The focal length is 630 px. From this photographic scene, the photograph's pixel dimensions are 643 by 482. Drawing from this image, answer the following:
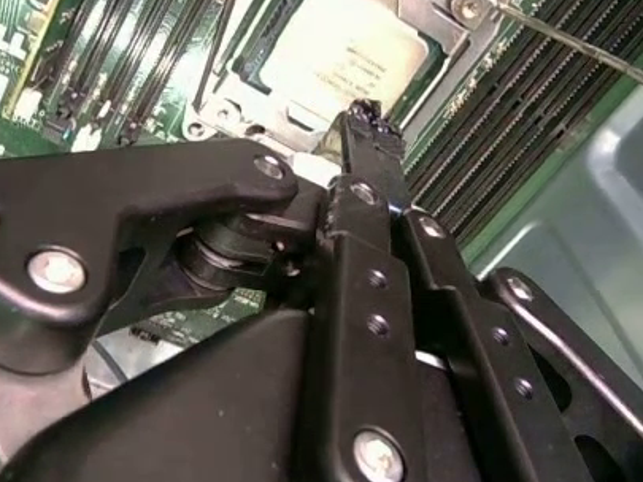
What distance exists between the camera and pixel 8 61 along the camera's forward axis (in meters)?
0.194

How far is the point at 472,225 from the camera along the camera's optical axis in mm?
237

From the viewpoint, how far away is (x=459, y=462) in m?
0.080

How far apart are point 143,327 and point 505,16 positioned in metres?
0.181

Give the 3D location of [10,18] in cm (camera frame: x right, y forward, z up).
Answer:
(-9.6, 18.6, 6.9)

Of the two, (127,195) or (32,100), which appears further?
(32,100)

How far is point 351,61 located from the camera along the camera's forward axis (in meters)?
0.191

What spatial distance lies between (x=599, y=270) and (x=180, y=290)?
0.140m

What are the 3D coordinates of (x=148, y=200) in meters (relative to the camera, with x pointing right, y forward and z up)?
(-0.024, 0.088, 0.006)

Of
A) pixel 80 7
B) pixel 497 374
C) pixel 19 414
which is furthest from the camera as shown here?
pixel 80 7

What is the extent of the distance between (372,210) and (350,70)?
0.087 meters

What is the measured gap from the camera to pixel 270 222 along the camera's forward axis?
4.32 inches

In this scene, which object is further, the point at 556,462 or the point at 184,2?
the point at 184,2

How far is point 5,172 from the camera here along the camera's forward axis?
7.8 cm

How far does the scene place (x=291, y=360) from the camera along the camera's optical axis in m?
0.081

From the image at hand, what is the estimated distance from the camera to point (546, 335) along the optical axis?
0.369 ft

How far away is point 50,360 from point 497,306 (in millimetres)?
68

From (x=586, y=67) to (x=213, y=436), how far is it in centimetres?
18.3

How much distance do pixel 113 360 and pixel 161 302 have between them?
20.3 cm

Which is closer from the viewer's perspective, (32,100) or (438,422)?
(438,422)

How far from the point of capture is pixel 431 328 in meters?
0.104

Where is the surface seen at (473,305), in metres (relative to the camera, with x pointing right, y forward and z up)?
(0.024, 0.100, -0.010)

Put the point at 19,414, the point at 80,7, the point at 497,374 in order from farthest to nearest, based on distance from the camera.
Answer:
1. the point at 80,7
2. the point at 497,374
3. the point at 19,414
